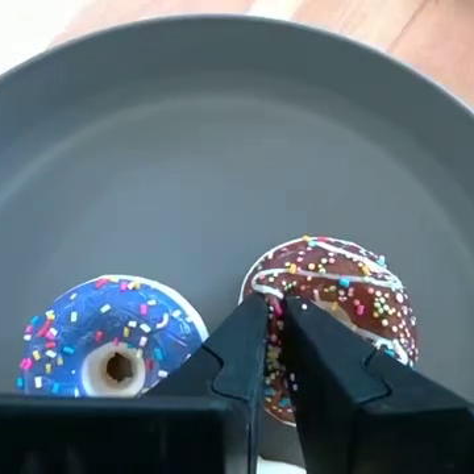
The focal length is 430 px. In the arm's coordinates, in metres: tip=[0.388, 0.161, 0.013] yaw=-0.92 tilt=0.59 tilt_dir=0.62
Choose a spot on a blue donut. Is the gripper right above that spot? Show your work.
Blue donut: at (115, 335)
Spot straight below the gripper: (261, 318)
Offset right in the image ≈ -0.036 m
Offset up in the image ≈ -0.005 m
Image right, in the arm's axes = (cos(yaw), sin(yaw)) = (cos(-0.92), sin(-0.92)) = (0.606, -0.796)
Image up, in the arm's axes = (-sin(yaw), cos(yaw)) = (0.796, 0.606)
Move = offset right × image right + offset up × image up = -0.036 × (0.606, -0.796) + (-0.005) × (0.796, 0.606) = (-0.026, 0.026) m
New position = tip + move = (0.388, 0.161) + (-0.026, 0.026) = (0.362, 0.187) m
Distance to move = √((-0.026)² + 0.026²) = 0.037 m
Lined up (within 0.02 m)? 0.037 ≥ 0.02, so no
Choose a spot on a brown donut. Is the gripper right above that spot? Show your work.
Brown donut: at (320, 269)
Spot straight below the gripper: (261, 318)
Offset right in the image ≈ 0.013 m
Offset up in the image ≈ 0.010 m
Image right, in the arm's axes = (cos(yaw), sin(yaw)) = (cos(-0.92), sin(-0.92)) = (0.606, -0.796)
Image up, in the arm's axes = (-sin(yaw), cos(yaw)) = (0.796, 0.606)
Move = offset right × image right + offset up × image up = 0.013 × (0.606, -0.796) + 0.010 × (0.796, 0.606) = (0.016, -0.004) m
New position = tip + move = (0.388, 0.161) + (0.016, -0.004) = (0.404, 0.157) m
Distance to move = √(0.016² + (-0.004)²) = 0.016 m
Lined up (within 0.02 m)? 0.016 < 0.02, so yes
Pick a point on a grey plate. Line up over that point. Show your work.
Grey plate: at (194, 138)
Spot straight below the gripper: (261, 318)
Offset right in the image ≈ -0.019 m
Offset up in the image ≈ 0.054 m
Image right, in the arm's axes = (cos(yaw), sin(yaw)) = (cos(-0.92), sin(-0.92)) = (0.606, -0.796)
Image up, in the arm's axes = (-sin(yaw), cos(yaw)) = (0.796, 0.606)
Move = offset right × image right + offset up × image up = -0.019 × (0.606, -0.796) + 0.054 × (0.796, 0.606) = (0.031, 0.048) m
New position = tip + move = (0.388, 0.161) + (0.031, 0.048) = (0.419, 0.209) m
Distance to move = √(0.031² + 0.048²) = 0.057 m
Lined up already (within 0.02 m)? 0.057 ≥ 0.02, so no
